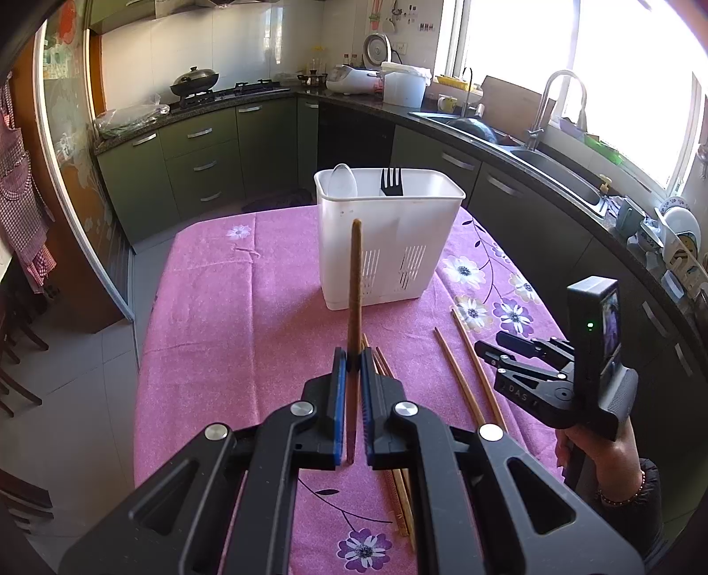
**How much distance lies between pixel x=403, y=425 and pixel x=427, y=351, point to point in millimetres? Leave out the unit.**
246

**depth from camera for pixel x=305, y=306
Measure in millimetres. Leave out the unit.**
336

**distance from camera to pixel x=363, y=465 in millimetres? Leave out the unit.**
214

